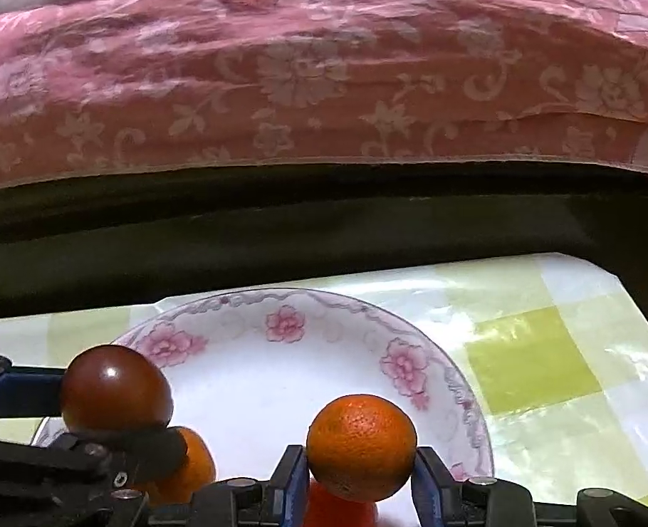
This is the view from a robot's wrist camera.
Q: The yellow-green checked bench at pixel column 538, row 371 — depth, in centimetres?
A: That's 22 cm.
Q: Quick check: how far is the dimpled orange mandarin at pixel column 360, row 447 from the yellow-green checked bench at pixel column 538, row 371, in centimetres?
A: Straight line: 13 cm.
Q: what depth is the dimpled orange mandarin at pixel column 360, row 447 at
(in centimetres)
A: Close to 13 cm.
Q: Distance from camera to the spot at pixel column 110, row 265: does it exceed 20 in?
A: no
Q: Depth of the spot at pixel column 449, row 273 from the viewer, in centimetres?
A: Close to 27 cm.
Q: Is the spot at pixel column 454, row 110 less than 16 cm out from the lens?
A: no
